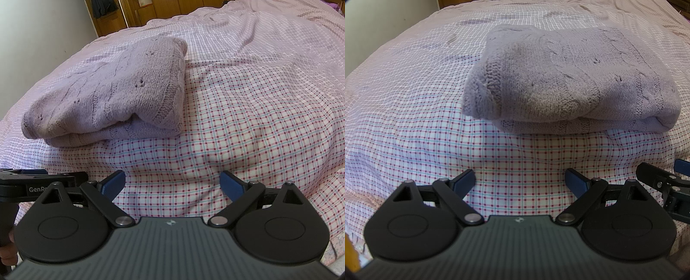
Is the spot at pixel column 612, row 15 nearer to the point the photo was taken from than the spot at pixel column 544, row 218? Return a boolean.
false
What depth would a depth sensor at the camera report for the spot at pixel column 423, row 28 (m)?
The spot at pixel column 423, row 28 sits about 0.439 meters away.
Depth to the spot at pixel column 597, row 7, please. Give it in m.
The depth is 0.554 meters.
How far off is the spot at pixel column 394, row 104 from whoever took this picture (m)?
The depth is 0.143 meters.
How far from the camera would you say the spot at pixel column 407, row 210 is (m)?
Around 0.054 meters.
